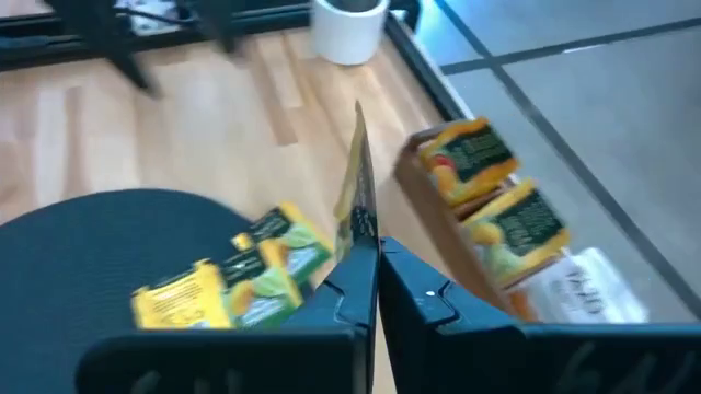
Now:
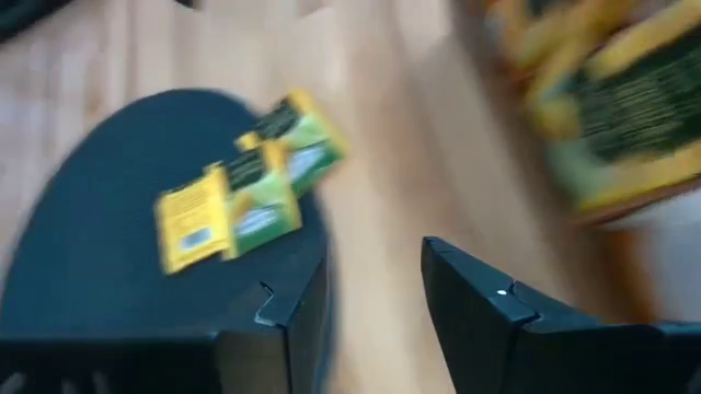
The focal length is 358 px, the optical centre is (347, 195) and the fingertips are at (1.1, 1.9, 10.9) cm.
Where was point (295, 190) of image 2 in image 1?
[296, 283]
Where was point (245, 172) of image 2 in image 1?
[244, 268]
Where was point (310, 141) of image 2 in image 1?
[303, 243]
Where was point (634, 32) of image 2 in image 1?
[505, 196]
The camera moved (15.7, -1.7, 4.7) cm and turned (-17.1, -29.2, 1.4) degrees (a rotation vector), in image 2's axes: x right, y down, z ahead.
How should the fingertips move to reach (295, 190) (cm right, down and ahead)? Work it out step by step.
Same point in image 1: (296, 283)
Lens distortion: small
With the camera's turn undone = (296, 283) rotated by (17.1, 29.2, -1.4) degrees = (486, 173)
Parallax in x = 486 - 295 = 191 px
Pixels from centre = 486 - 347 = 139 px
Depth = (focal length * move right - pixels from centre * move ahead) / parallax = (358 * 15.7 - 139 * 4.7) / 191 = (5620.6 - 653.3) / 191 = 4967.3 / 191 = 26.0 cm
Right of the camera = (x - centre x) * depth / focal length = (295 - 347) * 26.0 / 358 = -3.8 cm
Down from the camera = (y - centre y) * depth / focal length = (190 - 195) * 26.0 / 358 = -0.4 cm
Offset = (right, down, depth) - fingertips = (-3.8, -0.4, 26.0) - (1.1, 1.9, 10.9) = (-4.9, -2.3, 15.1) cm
Between the fingers? no
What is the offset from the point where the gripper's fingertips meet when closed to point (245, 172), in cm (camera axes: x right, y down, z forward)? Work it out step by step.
Same point in image 1: (244, 268)
Lens distortion: small
With the camera's turn undone = (244, 268) rotated by (17.1, 29.2, -1.4) degrees = (433, 158)
Parallax in x = 433 - 245 = 188 px
Pixels from centre = 433 - 347 = 86 px
Depth = (focal length * move right - pixels from centre * move ahead) / parallax = (358 * 15.7 - 86 * 4.7) / 188 = (5620.6 - 404.2) / 188 = 5216.4 / 188 = 27.7 cm
Right of the camera = (x - centre x) * depth / focal length = (245 - 347) * 27.7 / 358 = -7.9 cm
Down from the camera = (y - centre y) * depth / focal length = (172 - 195) * 27.7 / 358 = -1.8 cm
Offset = (right, down, depth) - fingertips = (-7.9, -1.8, 27.7) - (1.1, 1.9, 10.9) = (-9.0, -3.7, 16.8) cm
Between the fingers? no
